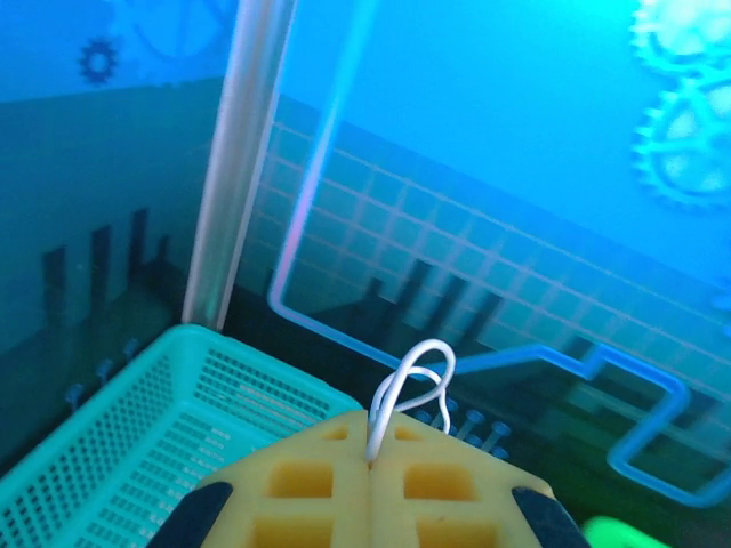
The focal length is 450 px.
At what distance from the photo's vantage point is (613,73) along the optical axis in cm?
37.4

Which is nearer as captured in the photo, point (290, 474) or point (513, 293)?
point (290, 474)

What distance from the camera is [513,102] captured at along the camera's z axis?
15.86 inches

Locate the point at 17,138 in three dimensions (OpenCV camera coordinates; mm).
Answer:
(-192, -74, 243)

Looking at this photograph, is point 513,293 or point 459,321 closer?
point 513,293

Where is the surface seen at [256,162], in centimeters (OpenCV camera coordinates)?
(-11.8, -12.0, 48.0)

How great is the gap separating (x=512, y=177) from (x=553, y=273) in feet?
0.37

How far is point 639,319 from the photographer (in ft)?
1.52

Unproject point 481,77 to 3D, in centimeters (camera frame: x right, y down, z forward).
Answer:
(10.5, -17.7, 40.0)

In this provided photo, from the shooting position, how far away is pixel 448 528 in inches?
2.30

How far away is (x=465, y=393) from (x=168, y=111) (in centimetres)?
45.2

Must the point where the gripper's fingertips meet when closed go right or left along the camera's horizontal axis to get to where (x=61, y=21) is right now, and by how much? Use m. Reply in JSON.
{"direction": "left", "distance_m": 0.164}

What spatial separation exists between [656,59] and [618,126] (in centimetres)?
5.6

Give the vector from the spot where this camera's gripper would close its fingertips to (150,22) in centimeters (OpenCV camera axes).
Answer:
(-14.5, -20.2, 20.1)

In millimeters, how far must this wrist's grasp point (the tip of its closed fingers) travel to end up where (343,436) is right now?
15

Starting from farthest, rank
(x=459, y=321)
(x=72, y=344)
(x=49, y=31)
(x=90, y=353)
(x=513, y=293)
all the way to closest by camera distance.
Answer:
1. (x=459, y=321)
2. (x=513, y=293)
3. (x=90, y=353)
4. (x=72, y=344)
5. (x=49, y=31)

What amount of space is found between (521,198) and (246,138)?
0.28 meters

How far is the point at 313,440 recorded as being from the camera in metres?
0.08

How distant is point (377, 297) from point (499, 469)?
18.25 inches

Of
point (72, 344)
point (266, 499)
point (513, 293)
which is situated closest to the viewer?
point (266, 499)

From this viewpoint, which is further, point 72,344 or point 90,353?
point 90,353

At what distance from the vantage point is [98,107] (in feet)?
0.94

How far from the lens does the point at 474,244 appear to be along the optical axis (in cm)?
47.3

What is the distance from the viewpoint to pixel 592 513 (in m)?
0.60

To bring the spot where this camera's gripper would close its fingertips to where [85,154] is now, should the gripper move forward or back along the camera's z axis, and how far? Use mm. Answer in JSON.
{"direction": "forward", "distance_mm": 201}

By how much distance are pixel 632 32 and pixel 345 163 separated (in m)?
0.27

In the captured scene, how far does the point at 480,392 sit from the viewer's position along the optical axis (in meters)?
0.56
